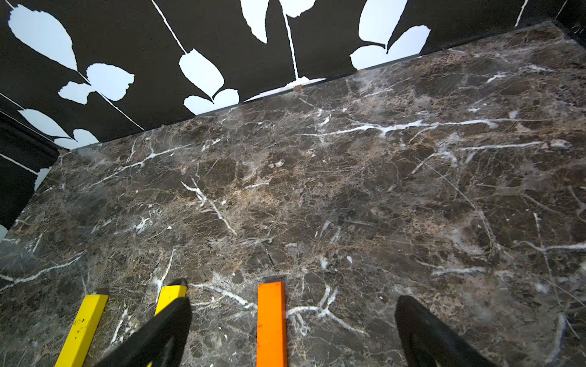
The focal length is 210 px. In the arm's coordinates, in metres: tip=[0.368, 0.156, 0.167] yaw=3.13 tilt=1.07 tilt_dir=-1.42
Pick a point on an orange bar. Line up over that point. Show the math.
Orange bar: at (271, 320)
Going straight down, the gripper lands at: (331, 323)
Error right in the image ≈ -0.064 m
Error up in the image ≈ 0.002 m
Image right, in the arm's axes = (cos(yaw), sin(yaw)) = (cos(3.13), sin(3.13)) = (-1.000, 0.012)
Image up, in the arm's axes = (-sin(yaw), cos(yaw)) = (-0.012, -1.000)
Move = error right × image right + error up × image up = -0.064 × (-1.000, 0.012) + 0.002 × (-0.012, -1.000) = (0.064, -0.003) m
Target = tip + move = (0.368, 0.156) + (0.064, -0.003) = (0.432, 0.153) m
Length of the move = √(0.064² + (-0.003)²) = 0.064 m
Lined up before the move (within 0.02 m)? 0.064 ≥ 0.02, so no
